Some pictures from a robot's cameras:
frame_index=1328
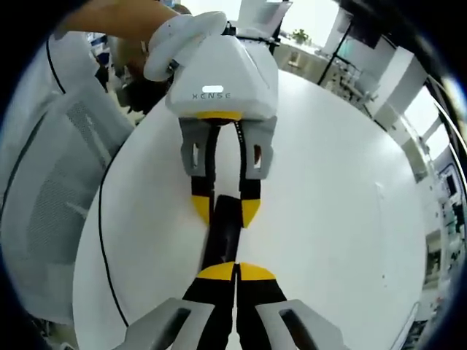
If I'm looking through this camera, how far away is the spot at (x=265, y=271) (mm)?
Roughly 84 millimeters.
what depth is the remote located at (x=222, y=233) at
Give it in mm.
Maybe 176 millimeters.
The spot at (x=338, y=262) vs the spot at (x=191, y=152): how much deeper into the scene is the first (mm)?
My estimate is 46 millimeters.
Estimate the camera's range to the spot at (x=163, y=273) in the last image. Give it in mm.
The spot at (x=163, y=273) in the last image sits about 159 millimeters away.
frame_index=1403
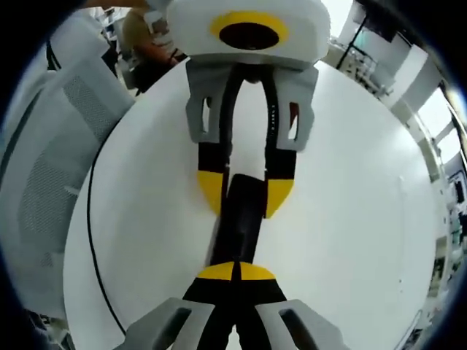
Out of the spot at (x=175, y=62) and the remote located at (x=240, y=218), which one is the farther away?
I think the spot at (x=175, y=62).
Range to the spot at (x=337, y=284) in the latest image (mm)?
About 133 millimeters from the camera.
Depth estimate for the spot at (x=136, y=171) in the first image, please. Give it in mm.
Maybe 211 millimeters.
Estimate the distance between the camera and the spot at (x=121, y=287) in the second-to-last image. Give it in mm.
About 135 millimeters.
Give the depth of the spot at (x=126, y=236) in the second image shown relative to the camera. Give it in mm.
132 millimeters, roughly.
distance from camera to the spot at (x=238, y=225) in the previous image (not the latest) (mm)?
About 186 millimeters from the camera.
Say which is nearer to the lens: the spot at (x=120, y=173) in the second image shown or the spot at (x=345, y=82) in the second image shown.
The spot at (x=120, y=173) in the second image shown, it seems.
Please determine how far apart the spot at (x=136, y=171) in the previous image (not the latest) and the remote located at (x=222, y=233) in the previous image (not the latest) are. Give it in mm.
It comes to 169 millimeters.
